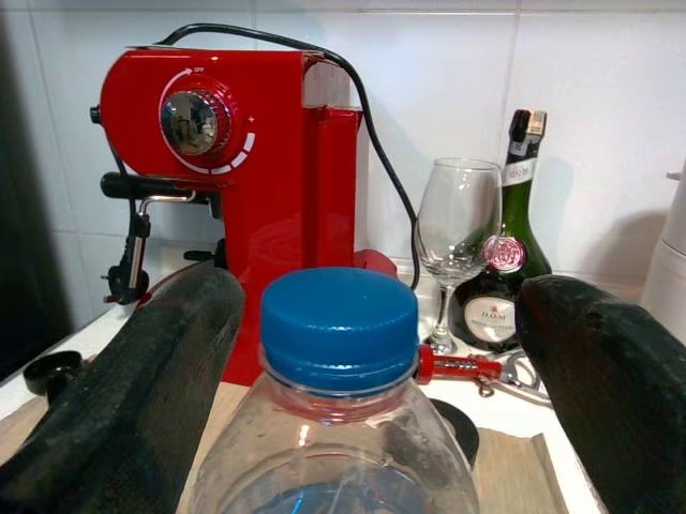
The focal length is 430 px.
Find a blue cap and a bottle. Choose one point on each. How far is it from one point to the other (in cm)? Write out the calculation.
Blue cap: at (339, 326), depth ~ 8.2 cm
Bottle: at (482, 310), depth ~ 41.0 cm
Difference in the image plane ~ 14.1 cm
Depth difference = 41.0 - 8.2 = 32.8 cm
Distance = sqrt(difference in the image plane**2 + depth difference**2) = sqrt(14.1**2 + 32.8**2) = 35.7 cm
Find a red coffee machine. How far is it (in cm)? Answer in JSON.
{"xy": [247, 133], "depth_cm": 31.3}
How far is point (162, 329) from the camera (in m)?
0.068
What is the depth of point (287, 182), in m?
0.318
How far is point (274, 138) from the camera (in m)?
0.311
